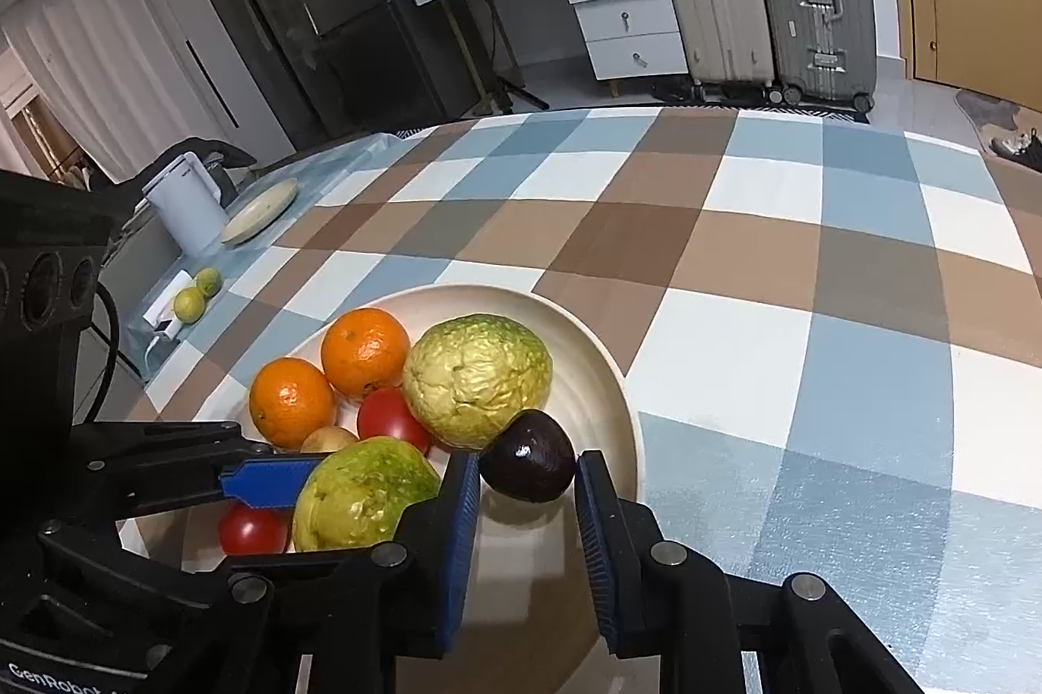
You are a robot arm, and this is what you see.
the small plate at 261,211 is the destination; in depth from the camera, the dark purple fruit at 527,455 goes farther
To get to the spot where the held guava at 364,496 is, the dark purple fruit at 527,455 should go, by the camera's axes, 4 cm left, 1 cm down and 1 cm back.
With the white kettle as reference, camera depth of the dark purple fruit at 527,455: closer.
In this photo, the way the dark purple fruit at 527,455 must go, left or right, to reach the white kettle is left.
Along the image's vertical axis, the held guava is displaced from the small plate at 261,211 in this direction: down.
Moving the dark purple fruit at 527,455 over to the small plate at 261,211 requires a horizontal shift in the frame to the left.
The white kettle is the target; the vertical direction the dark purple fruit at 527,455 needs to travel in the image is up.
